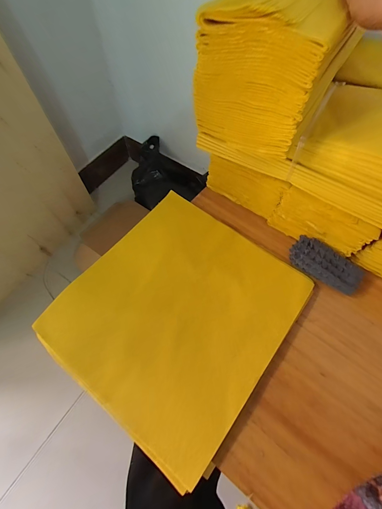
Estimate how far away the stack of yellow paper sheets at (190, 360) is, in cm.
37.2
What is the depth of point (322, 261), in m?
0.393
